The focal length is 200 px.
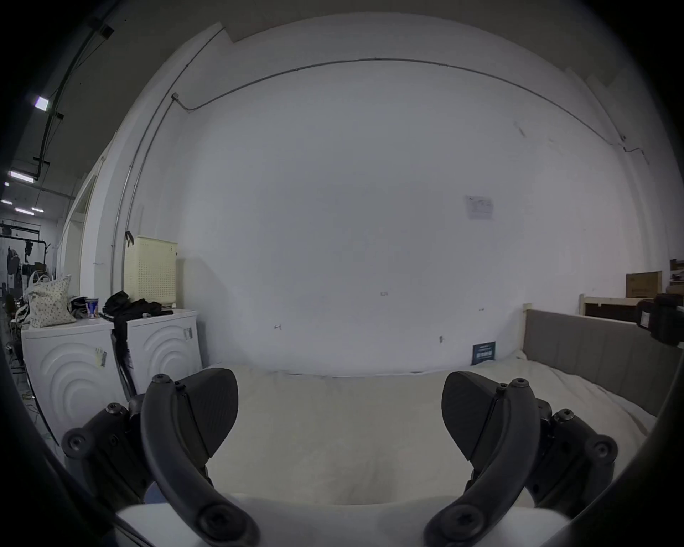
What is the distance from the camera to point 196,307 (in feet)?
4.225

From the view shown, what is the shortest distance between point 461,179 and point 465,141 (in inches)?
13.96

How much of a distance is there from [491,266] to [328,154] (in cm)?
127.3

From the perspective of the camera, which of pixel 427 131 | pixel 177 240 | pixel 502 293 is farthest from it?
pixel 177 240

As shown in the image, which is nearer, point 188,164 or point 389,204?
point 389,204

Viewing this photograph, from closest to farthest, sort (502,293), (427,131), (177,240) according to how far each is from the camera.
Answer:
(502,293), (427,131), (177,240)

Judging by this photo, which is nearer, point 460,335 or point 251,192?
point 460,335

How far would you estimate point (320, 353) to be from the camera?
1142 mm

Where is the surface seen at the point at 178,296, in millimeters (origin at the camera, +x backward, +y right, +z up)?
(-1323, -1362, -184)

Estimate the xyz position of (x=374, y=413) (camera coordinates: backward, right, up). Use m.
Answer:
(-0.661, 0.123, -0.540)

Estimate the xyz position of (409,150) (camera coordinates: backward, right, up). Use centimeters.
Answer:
(-112.9, 43.9, 82.3)

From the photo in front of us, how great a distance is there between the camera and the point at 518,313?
991 millimetres

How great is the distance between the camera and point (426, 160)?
1.113 metres

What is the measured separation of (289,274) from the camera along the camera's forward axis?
119.3 cm

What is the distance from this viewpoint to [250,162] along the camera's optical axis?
4.189 ft

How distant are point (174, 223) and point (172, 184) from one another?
48.1 centimetres

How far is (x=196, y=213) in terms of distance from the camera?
4.368 feet

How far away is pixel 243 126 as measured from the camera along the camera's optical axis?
4.318 feet

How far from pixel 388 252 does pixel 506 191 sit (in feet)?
3.255

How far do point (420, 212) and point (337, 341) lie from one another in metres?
0.903

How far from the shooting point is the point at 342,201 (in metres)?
1.171

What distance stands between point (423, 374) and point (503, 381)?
0.445 metres
